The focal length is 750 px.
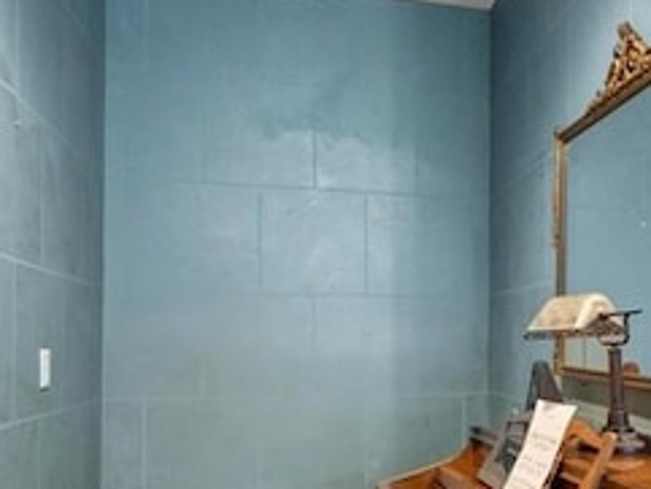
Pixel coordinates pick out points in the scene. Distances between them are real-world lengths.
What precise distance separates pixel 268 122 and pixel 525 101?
1.13 meters

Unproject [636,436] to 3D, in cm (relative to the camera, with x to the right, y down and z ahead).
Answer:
(68, 42, 150)

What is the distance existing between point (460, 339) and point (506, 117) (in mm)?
1009

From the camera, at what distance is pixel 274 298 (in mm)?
3376

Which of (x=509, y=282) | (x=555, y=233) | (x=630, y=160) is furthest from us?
(x=509, y=282)

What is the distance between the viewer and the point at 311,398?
3.33m

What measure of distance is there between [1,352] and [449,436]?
6.09 ft

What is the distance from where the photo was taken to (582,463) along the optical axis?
1.49 metres

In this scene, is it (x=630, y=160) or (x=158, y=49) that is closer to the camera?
(x=630, y=160)

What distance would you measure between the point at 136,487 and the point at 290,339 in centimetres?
88

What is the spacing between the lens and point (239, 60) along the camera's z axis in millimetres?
3505

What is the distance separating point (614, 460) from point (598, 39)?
1375 mm

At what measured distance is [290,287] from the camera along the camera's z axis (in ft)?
11.1

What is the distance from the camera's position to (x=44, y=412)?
2.62 metres

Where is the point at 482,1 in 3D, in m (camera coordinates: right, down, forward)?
(0.74, -1.10, 3.51)

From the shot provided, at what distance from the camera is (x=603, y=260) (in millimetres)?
2085

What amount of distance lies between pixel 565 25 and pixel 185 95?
5.45ft

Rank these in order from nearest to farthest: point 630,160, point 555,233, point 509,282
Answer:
1. point 630,160
2. point 555,233
3. point 509,282

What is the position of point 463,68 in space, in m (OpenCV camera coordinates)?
(0.66, -0.81, 3.55)

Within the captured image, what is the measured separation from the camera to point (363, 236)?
3.42 meters

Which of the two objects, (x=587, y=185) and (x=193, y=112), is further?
(x=193, y=112)

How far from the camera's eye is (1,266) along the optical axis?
2304 mm

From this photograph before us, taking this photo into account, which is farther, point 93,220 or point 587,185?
point 93,220
